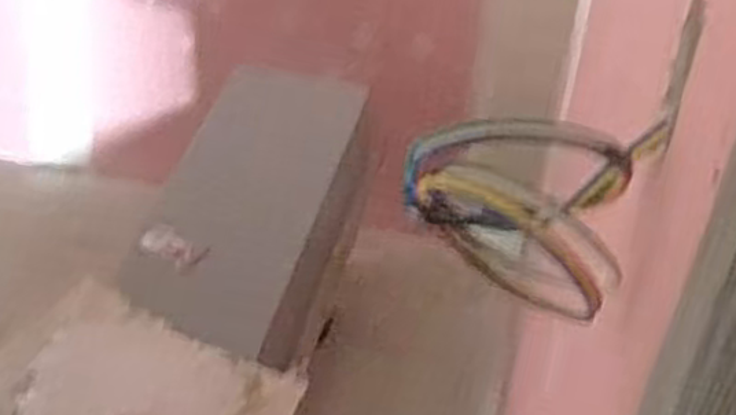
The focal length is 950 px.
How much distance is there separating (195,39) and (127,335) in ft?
3.667

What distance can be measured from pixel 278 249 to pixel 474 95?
89.4 centimetres

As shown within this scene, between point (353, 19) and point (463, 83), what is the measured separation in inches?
13.00

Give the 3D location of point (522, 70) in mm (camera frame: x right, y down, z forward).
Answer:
(388, -347, 2422)

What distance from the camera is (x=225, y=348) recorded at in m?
1.614

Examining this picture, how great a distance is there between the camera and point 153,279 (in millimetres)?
1673

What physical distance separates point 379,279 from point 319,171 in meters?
0.490

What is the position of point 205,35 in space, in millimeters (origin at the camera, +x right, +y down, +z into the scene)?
(-430, -453, 2474)

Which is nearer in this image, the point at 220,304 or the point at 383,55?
the point at 220,304

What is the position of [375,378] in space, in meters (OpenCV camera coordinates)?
(0.014, 0.390, 2.174)

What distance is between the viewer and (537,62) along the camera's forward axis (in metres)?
2.401

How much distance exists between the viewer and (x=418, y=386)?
2163 millimetres

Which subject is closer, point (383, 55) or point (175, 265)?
point (175, 265)

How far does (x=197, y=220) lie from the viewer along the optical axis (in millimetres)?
1779

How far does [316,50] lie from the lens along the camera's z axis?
240.9 cm

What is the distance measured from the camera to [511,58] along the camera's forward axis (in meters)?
2.424

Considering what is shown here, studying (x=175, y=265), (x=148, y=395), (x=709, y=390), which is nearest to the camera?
(x=709, y=390)

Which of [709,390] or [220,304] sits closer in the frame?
[709,390]

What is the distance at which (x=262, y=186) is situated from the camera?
181.9 centimetres

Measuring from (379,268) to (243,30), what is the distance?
71.8cm

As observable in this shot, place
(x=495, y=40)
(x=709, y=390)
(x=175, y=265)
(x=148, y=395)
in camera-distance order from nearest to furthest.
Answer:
(x=709, y=390)
(x=148, y=395)
(x=175, y=265)
(x=495, y=40)

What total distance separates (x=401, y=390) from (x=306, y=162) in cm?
63.3

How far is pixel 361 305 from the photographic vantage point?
221.9cm
